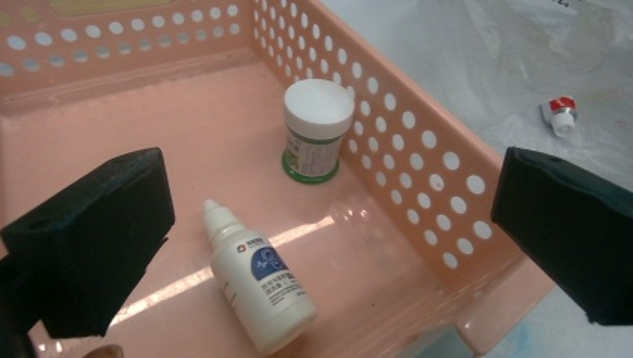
- depth from camera for the point at x=269, y=339
[inches] Answer in a sentence.
- Judging by eye, the point at x=269, y=339 is 5.2 inches from the camera.
- Tell me the distance between the camera and the point at x=23, y=93. [inches] Answer in a sentence.
- The point at x=23, y=93 appears at a camera distance of 9.1 inches.
- Compute the norm of the vector from the point at x=226, y=288 to the point at x=571, y=284. [inches] Answer in a sentence.
- In the real scene, the point at x=226, y=288 and the point at x=571, y=284 are separated by 5.0 inches, point to point.
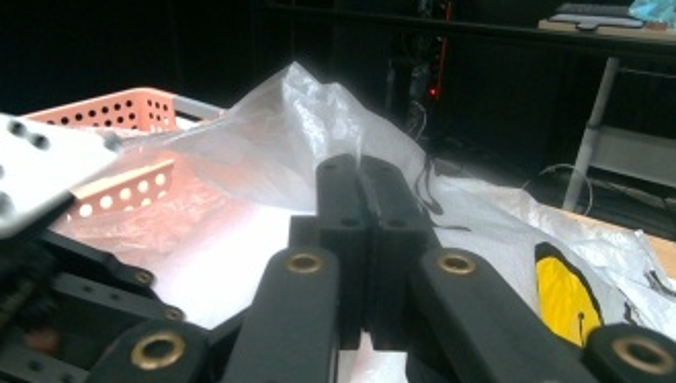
- depth from camera for the point at x=593, y=117
[inches] Answer in a sentence.
- Judging by eye, the point at x=593, y=117 is 57.1 inches from the camera.
- Tell me the distance between the camera and the point at x=228, y=64. [inches] Answer in a sentence.
- The point at x=228, y=64 appears at a camera distance of 54.1 inches.
- Compute the norm of the vector from the point at x=623, y=31 to the point at x=648, y=113. [inches] Answer in a sentence.
- In the real scene, the point at x=623, y=31 and the point at x=648, y=113 are separated by 22.7 inches, point to point.
